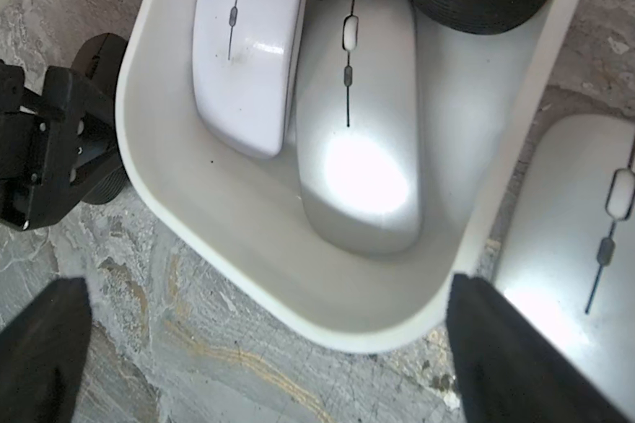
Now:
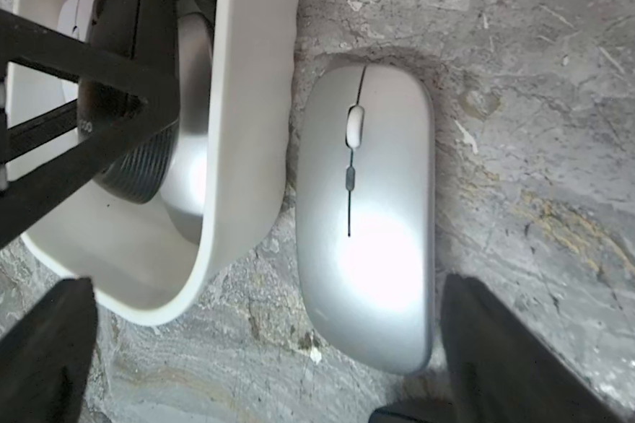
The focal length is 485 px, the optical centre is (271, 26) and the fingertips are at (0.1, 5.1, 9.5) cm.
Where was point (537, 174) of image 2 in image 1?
out of view
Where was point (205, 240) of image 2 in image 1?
[427, 291]
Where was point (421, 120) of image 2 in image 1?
out of view
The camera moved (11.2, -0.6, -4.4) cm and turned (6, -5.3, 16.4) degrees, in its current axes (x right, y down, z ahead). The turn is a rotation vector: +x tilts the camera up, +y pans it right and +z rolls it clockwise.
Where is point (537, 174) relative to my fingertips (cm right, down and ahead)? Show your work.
In image 1: out of view, so can't triangulate
Estimated depth: about 17.0 cm
Right of the camera: about 9.4 cm
Down from the camera: about 4.9 cm
From the fingertips = (right, down, depth) - fingertips = (9.4, 4.9, 17.0) - (0.1, 5.1, 9.5) = (9.3, -0.2, 7.5) cm
Between the fingers? no
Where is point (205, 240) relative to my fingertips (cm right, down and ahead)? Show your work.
In image 1: (427, 291)
Lens distortion: small
Without the rotation = (427, 291) rotated by (-6, 5.3, -16.4) degrees = (574, 305)
Parallax in x = 574 - 205 = 369 px
Pixels from centre = 574 - 271 = 303 px
Depth = (focal length * move right - pixels from centre * move ahead) / parallax = (485 * 11.2 - 303 * (-4.4)) / 369 = (5432 - (-1333.2)) / 369 = 6765.2 / 369 = 18.3 cm
Right of the camera: about -2.5 cm
Down from the camera: about 7.5 cm
From the fingertips = (right, down, depth) - fingertips = (-2.5, 7.5, 18.3) - (0.1, 5.1, 9.5) = (-2.6, 2.4, 8.8) cm
Between the fingers? no
